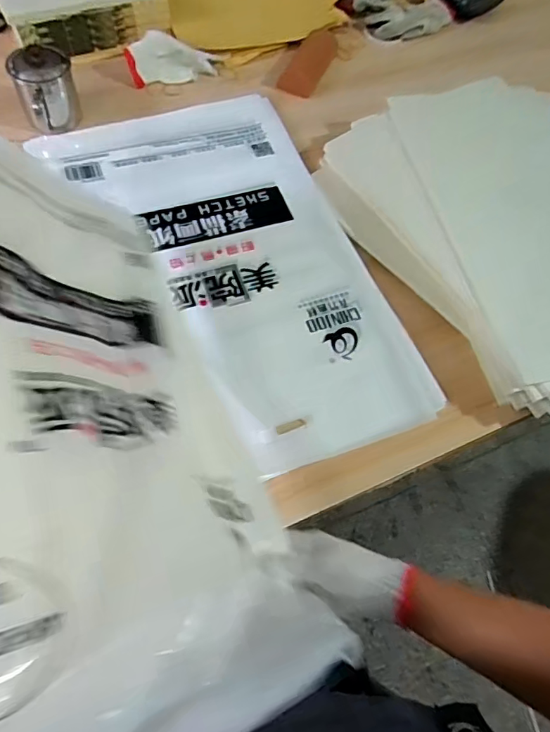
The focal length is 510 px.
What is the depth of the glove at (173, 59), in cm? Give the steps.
Edges: (128, 67), (221, 58)
Real size: about 16.3 cm
Size in pixels = sqrt((221 - 128)^2 + (67 - 58)^2) = 93 px
Distance from the camera = focal length * real size / size in pixels = 510 * 16.3 / 93 = 89.4 cm
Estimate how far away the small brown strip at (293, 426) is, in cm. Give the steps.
Edges: (276, 431), (306, 421)
Real size: about 4.1 cm
Size in pixels = sqrt((306 - 276)^2 + (431 - 421)^2) = 32 px
Distance from the camera = focal length * real size / size in pixels = 510 * 4.1 / 32 = 65.3 cm
